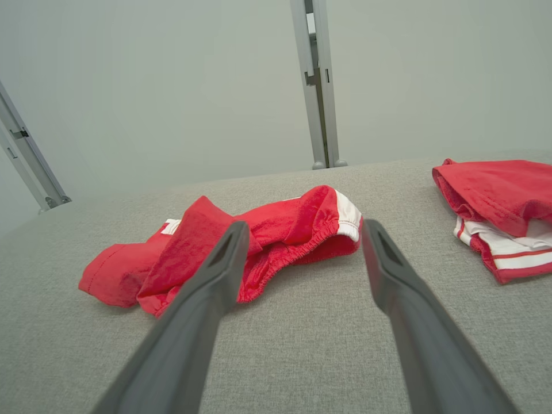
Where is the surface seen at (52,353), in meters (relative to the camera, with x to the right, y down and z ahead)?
(-0.213, 0.140, 0.275)

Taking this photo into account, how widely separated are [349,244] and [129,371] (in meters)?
0.24

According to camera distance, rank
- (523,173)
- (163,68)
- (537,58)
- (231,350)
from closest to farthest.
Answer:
(231,350)
(523,173)
(537,58)
(163,68)

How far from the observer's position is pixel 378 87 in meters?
0.76

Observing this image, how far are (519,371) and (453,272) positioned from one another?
0.291ft

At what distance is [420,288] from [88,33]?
1.08 metres

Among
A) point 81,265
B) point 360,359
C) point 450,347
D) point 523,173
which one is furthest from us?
point 81,265

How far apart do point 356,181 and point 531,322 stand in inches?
11.15

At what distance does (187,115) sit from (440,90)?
0.74 meters

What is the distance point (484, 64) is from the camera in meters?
0.68

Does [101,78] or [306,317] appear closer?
[306,317]

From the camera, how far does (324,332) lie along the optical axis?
229mm

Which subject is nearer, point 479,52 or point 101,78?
point 479,52

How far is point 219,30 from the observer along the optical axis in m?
0.77

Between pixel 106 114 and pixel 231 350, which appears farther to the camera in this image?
pixel 106 114

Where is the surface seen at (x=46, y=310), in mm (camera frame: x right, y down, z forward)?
(-256, 115, 324)

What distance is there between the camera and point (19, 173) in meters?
0.94

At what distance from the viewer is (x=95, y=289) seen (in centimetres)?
28.7

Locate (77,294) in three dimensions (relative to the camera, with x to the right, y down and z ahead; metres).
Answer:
(-0.228, 0.100, 0.335)

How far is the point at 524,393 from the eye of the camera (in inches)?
6.47

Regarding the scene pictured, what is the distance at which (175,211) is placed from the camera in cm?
46.4

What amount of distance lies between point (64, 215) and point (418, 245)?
0.63m

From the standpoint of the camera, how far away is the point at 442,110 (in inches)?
29.56
